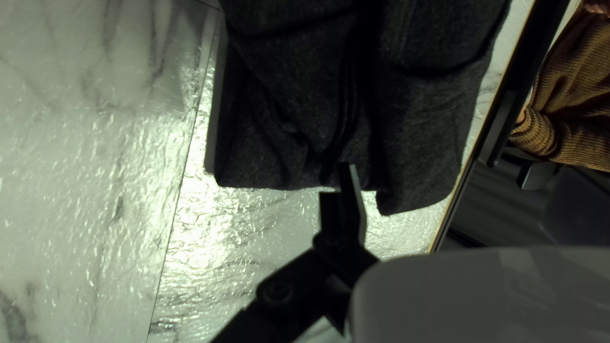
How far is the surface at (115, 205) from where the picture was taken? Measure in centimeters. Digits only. 17.5
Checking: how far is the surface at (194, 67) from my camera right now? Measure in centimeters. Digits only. 17.3
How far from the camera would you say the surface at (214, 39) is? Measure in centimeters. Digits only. 17.4
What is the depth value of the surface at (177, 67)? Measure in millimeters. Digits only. 168
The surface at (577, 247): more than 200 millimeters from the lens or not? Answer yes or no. No.
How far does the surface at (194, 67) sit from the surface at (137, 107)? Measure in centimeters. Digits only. 3.4
